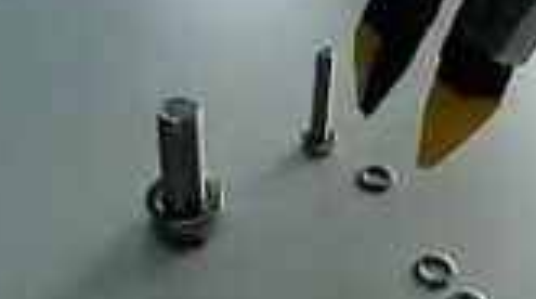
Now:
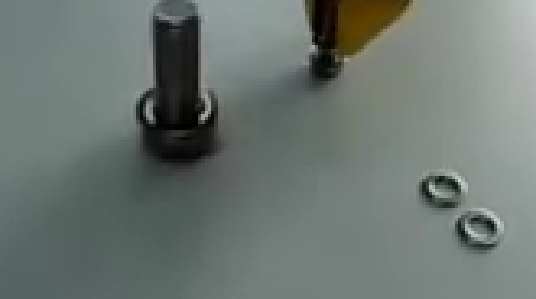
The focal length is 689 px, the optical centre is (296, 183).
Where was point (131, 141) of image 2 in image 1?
[140, 229]
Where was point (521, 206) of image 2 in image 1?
[509, 284]
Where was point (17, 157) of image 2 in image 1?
[34, 241]
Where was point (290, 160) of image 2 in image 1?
[290, 245]
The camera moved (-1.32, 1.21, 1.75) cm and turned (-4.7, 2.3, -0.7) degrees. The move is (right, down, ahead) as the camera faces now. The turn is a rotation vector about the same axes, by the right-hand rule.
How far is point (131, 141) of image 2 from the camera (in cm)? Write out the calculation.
In image 1: (140, 229)
Lens distortion: small
Corrected for the turn = (140, 229) rotated by (4.7, -2.3, 0.7) degrees = (111, 170)
Disparity in y = 170 - 141 = 29 px
Pixels from centre = 170 - 183 = -13 px
Depth = (focal length * move down - pixels from centre * move ahead) / disparity = (689 * 1.21 - (-13) * 1.75) / 29 = (833.69 - (-22.75)) / 29 = 856.44 / 29 = 29.5 cm
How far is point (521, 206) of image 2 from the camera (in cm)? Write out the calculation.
In image 1: (509, 284)
Lens distortion: too large to triangulate
Estimated depth ≈ 29.5 cm
